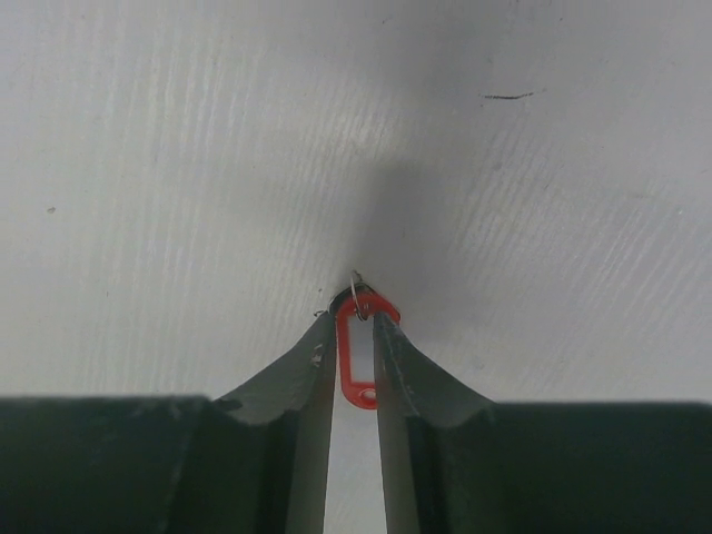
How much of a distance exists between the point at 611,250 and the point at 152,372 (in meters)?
0.18

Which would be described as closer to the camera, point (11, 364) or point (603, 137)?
point (603, 137)

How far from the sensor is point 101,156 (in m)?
0.15

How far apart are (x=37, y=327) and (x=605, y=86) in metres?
0.22

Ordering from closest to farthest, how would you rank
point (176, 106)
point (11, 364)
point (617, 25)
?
point (617, 25), point (176, 106), point (11, 364)

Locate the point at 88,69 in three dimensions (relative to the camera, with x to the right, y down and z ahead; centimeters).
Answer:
(-8.8, -6.7, 14.1)

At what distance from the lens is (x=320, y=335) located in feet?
0.40

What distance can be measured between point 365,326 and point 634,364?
97 millimetres

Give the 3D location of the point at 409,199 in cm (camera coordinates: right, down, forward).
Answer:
(1.7, -2.4, 14.3)

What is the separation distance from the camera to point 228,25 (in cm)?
13.2

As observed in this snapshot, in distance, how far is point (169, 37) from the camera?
135 millimetres

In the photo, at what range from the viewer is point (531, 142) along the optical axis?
0.13m

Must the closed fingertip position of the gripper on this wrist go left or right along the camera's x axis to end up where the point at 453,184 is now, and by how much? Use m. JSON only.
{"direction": "right", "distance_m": 0.032}

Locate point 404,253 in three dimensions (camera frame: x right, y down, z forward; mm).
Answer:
(16, -7, 149)

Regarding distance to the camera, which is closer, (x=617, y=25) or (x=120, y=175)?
(x=617, y=25)

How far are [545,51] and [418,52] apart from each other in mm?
37

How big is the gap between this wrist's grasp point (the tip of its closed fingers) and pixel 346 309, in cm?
0.9

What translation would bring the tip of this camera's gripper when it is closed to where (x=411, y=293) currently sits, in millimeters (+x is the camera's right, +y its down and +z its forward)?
(20, -10, 4)

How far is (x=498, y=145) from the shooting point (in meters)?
0.14

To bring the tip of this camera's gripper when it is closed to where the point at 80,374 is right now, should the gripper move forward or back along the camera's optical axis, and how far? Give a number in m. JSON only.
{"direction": "forward", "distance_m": 0.032}

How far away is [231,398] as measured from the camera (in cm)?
7.9

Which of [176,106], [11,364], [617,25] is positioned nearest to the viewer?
[617,25]

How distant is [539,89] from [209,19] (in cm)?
10.2

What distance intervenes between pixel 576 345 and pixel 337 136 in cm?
11.0

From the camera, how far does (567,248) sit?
14.3 cm

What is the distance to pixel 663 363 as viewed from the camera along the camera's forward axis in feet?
0.50
